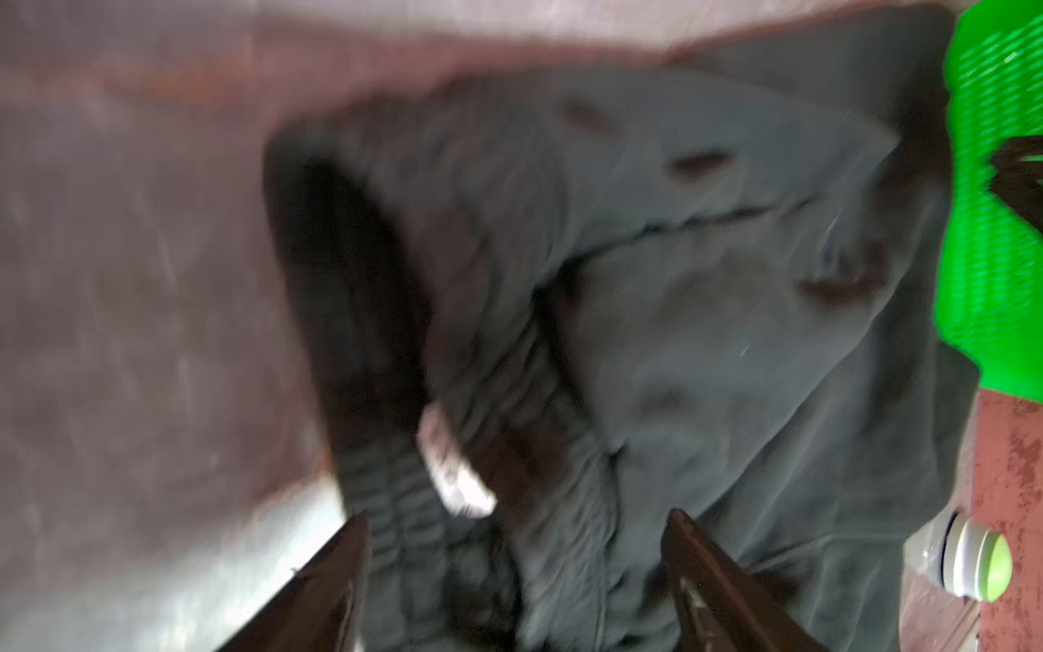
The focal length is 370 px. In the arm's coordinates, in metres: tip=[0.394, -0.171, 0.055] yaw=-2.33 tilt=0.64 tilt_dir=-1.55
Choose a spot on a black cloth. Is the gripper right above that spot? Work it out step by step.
Black cloth: pixel (632, 261)
Going straight down, the gripper lands at: (457, 471)
Offset right in the image ~ 0.051 m
Offset up in the image ~ 0.070 m
Image right, in the arm's axes = (cos(yaw), sin(yaw)) = (cos(-2.33), sin(-2.33)) = (-0.688, -0.725)
Image up, in the arm's axes = (-sin(yaw), cos(yaw)) = (0.725, -0.688)
Move = offset right * image right + offset up * image up = 0.051 * (-0.688, -0.725) + 0.070 * (0.725, -0.688) = (0.016, -0.085) m
Goal = tip + move = (0.394, -0.171) + (0.016, -0.085) = (0.410, -0.256) m
Length of the move = sqrt(0.016**2 + (-0.085)**2) = 0.086 m
Lined up (within 0.02 m)? 0.086 >= 0.02, so no
